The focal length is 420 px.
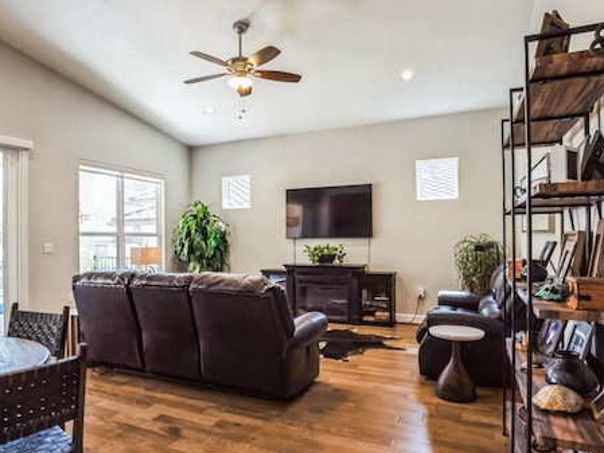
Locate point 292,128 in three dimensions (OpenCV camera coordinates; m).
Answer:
(-0.16, -1.52, 6.56)

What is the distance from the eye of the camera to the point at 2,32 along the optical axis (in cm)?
414

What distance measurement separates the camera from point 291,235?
6.72 metres

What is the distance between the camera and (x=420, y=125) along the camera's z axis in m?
6.11

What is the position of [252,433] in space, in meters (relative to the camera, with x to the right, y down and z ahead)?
(-0.32, 1.32, 2.65)

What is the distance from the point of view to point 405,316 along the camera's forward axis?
242 inches

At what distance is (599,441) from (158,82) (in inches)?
206

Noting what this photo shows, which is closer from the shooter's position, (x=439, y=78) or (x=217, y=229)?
(x=439, y=78)

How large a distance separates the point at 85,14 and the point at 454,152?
470 centimetres

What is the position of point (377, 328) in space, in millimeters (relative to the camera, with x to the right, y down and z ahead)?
(988, 1368, 5735)

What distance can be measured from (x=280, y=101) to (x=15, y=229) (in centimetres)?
355

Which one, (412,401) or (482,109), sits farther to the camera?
(482,109)

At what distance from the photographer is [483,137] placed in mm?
5811

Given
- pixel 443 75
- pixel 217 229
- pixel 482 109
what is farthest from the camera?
pixel 217 229

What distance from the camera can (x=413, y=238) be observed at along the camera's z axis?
6124 mm

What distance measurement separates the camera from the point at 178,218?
23.5 ft

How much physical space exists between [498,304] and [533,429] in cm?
245

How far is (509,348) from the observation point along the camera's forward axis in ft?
8.79

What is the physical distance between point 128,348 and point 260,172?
405 centimetres

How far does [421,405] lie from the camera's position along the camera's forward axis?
3.18m

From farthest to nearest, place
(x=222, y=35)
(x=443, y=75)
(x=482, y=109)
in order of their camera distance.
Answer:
(x=482, y=109), (x=443, y=75), (x=222, y=35)

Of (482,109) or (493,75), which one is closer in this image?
(493,75)

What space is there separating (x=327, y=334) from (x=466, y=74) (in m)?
3.41
